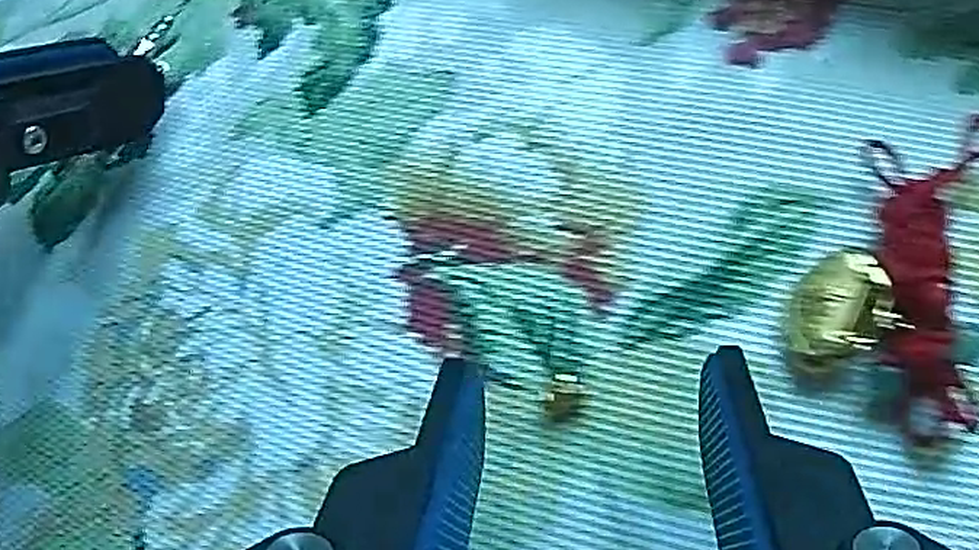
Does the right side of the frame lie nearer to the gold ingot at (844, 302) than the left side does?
yes
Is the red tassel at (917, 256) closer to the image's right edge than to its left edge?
yes
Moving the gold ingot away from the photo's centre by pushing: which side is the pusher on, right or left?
left
